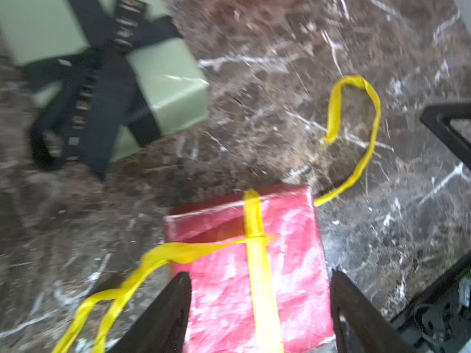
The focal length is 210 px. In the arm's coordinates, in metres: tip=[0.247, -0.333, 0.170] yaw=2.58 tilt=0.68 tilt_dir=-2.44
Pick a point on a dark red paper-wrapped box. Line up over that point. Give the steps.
Dark red paper-wrapped box: at (221, 330)
Where the gripper would land: (236, 248)
Gap right in the picture ≈ -0.010 m
Gap up in the picture ≈ -0.057 m
Picture right, in the arm's axes = (cos(yaw), sin(yaw)) = (cos(2.58), sin(2.58)) = (-0.846, 0.533)
Picture up, in the arm's axes = (-sin(yaw), cos(yaw)) = (-0.533, -0.846)
Move = gap right · picture right + gap up · picture up = -0.010 · (-0.846, 0.533) + (-0.057) · (-0.533, -0.846) = (0.039, 0.043) m
Target = tip + move = (0.247, -0.333) + (0.039, 0.043) = (0.286, -0.290) m
Length of the move = √(0.039² + 0.043²) = 0.058 m
Lined up before moving (within 0.02 m)? 0.058 ≥ 0.02, so no
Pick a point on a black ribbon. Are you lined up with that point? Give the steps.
Black ribbon: at (100, 101)
Where the gripper would land: (236, 248)
Gap right in the picture ≈ -0.106 m
Gap up in the picture ≈ 0.106 m
Picture right, in the arm's axes = (cos(yaw), sin(yaw)) = (cos(2.58), sin(2.58)) = (-0.846, 0.533)
Picture up, in the arm's axes = (-sin(yaw), cos(yaw)) = (-0.533, -0.846)
Move = gap right · picture right + gap up · picture up = -0.106 · (-0.846, 0.533) + 0.106 · (-0.533, -0.846) = (0.033, -0.146) m
Target = tip + move = (0.247, -0.333) + (0.033, -0.146) = (0.280, -0.479) m
Length of the move = √(0.033² + (-0.146)²) = 0.150 m
Lined up (within 0.02 m)? 0.150 ≥ 0.02, so no
